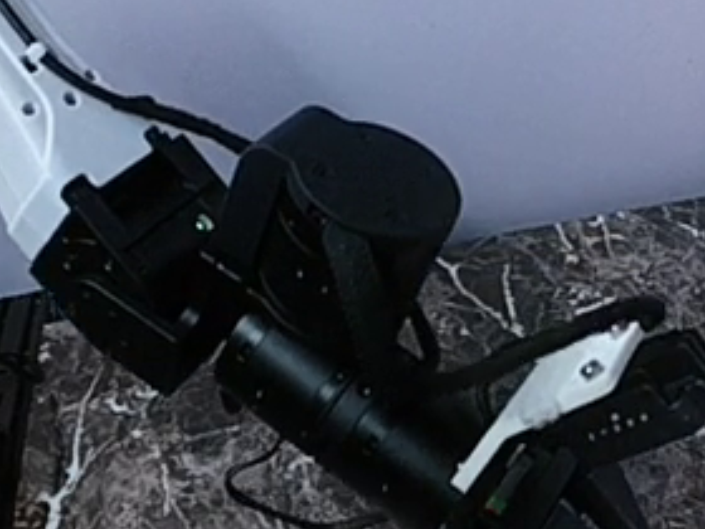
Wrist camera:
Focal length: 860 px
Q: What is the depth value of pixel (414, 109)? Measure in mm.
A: about 762 mm
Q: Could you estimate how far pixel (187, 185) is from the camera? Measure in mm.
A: about 344 mm
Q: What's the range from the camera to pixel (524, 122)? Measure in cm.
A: about 78.7 cm
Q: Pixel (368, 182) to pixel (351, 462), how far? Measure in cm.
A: about 10.4 cm
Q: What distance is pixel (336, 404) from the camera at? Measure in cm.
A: about 30.9 cm
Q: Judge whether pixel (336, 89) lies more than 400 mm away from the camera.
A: yes
